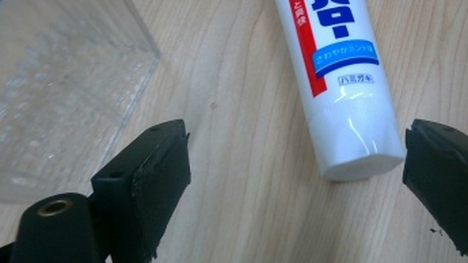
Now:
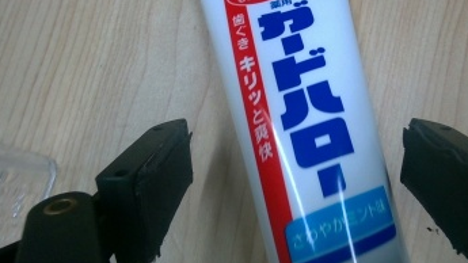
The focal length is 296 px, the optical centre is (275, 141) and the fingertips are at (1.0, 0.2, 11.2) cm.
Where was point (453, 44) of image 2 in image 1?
out of view
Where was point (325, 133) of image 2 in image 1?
[337, 11]
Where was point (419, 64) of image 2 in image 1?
[403, 2]
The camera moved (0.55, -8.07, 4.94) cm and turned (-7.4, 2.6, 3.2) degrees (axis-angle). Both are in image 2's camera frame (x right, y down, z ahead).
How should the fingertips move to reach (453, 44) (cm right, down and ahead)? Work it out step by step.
Match in image 1: out of view, so can't triangulate
Depth ≈ 12.4 cm
Right of the camera = (x - centre x) · depth / focal length = (453 - 275) · 12.4 / 296 = 7.5 cm
Down from the camera = (y - centre y) · depth / focal length = (44 - 141) · 12.4 / 296 = -4.1 cm
Offset = (right, down, depth) - fingertips = (7.5, -4.1, 12.4) - (1.0, 0.2, 11.2) = (6.5, -4.3, 1.2) cm
If I closed now, would that point be between the fingertips? no
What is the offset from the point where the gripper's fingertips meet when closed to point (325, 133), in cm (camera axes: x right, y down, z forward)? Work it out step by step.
Match in image 1: (337, 11)
Lens distortion: small
Corrected for the turn = (337, 11) rotated by (7.4, -2.6, -3.2) degrees = (318, -39)
Shift in y = -39 - 133 = -172 px
Pixels from centre = -39 - 141 = -180 px
Depth = (focal length · move down - pixels from centre · move ahead) / shift = (296 · (-8.07) - (-180) · 4.94) / (-172) = (-2388.72 - (-889.2)) / (-172) = -1499.52 / (-172) = 8.7 cm
Right of the camera = (x - centre x) · depth / focal length = (325 - 275) · 8.7 / 296 = 1.5 cm
Down from the camera = (y - centre y) · depth / focal length = (133 - 141) · 8.7 / 296 = -0.2 cm
Offset = (right, down, depth) - fingertips = (1.5, -0.2, 8.7) - (1.0, 0.2, 11.2) = (0.5, -0.4, -2.5) cm
If I closed now, would that point be between the fingertips? maybe
